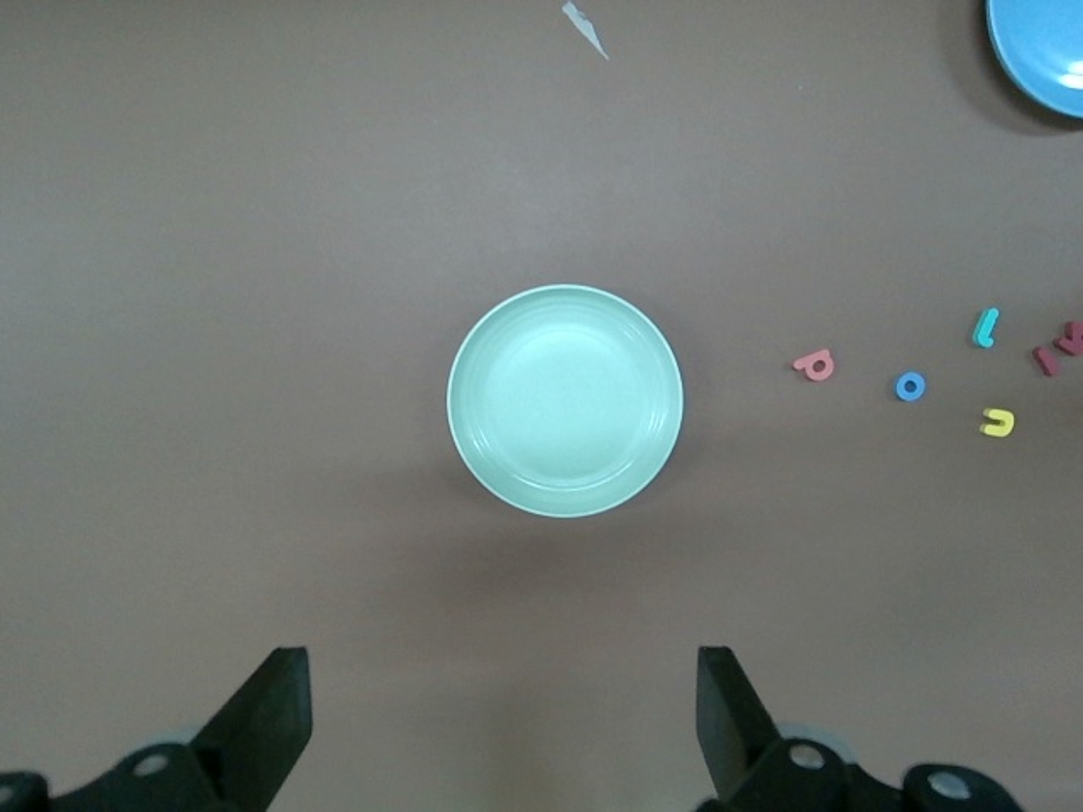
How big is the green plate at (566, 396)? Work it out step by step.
Real span ≈ 19.6 cm
Edge pixels: (483, 483), (647, 319)
Span in pixels = sqrt((647 - 483)^2 + (483 - 319)^2) = 232 px
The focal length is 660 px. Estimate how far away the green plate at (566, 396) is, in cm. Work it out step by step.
Depth = focal length * real span / span in pixels = 660 * 19.6 / 232 = 55.8 cm
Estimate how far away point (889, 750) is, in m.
0.628
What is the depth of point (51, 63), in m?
0.532
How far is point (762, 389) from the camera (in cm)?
57.4
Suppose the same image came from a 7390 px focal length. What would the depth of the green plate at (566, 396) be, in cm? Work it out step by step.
Depth = focal length * real span / span in pixels = 7390 * 19.6 / 232 = 624.3 cm
